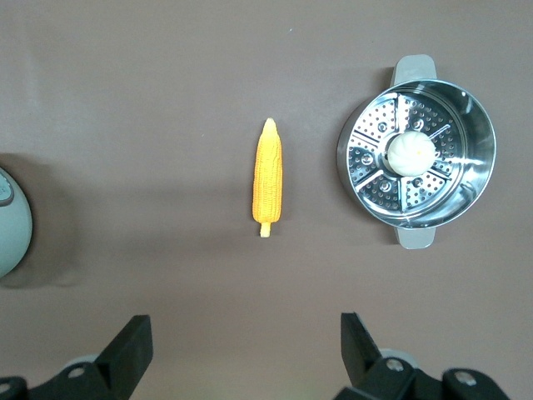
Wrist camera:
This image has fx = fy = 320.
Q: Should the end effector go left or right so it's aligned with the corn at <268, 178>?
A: right
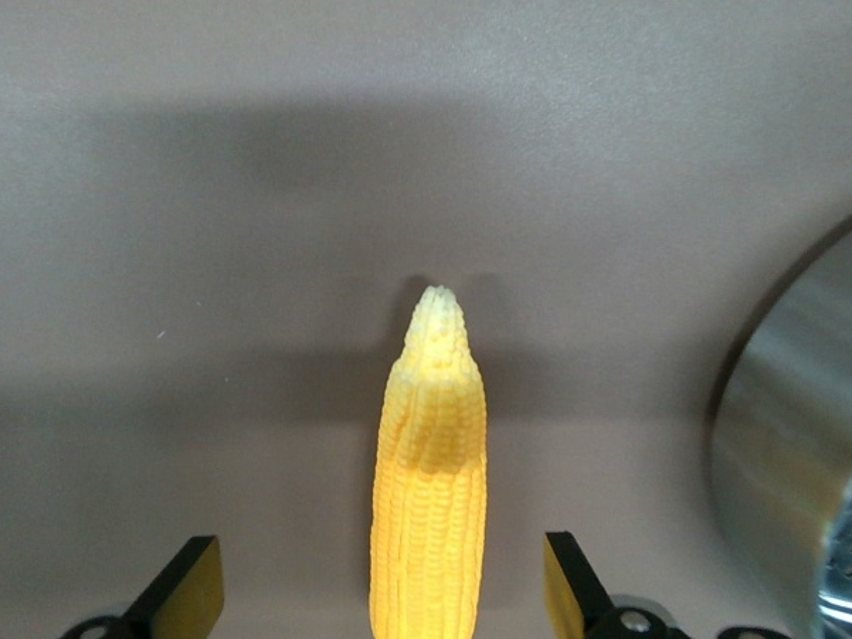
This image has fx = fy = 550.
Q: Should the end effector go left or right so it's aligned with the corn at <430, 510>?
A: right
